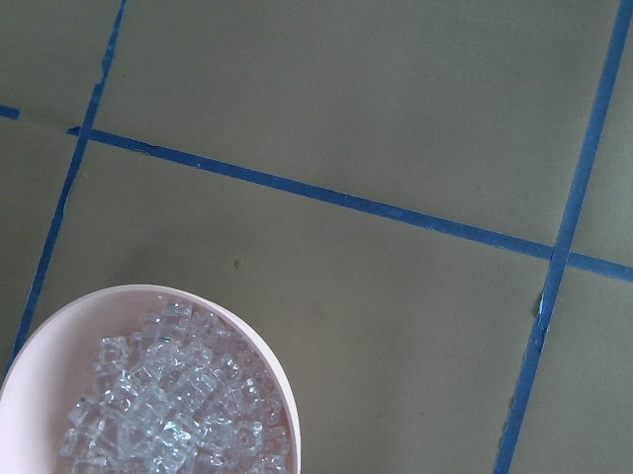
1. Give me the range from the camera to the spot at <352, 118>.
about 0.367 m
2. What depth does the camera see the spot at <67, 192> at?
about 0.406 m
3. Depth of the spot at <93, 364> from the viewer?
about 0.342 m
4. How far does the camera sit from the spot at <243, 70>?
about 0.386 m
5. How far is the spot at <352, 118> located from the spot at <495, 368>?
about 0.220 m
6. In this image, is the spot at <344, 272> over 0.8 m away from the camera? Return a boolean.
false
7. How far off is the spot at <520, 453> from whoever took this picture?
about 0.328 m
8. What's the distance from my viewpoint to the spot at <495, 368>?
about 0.335 m
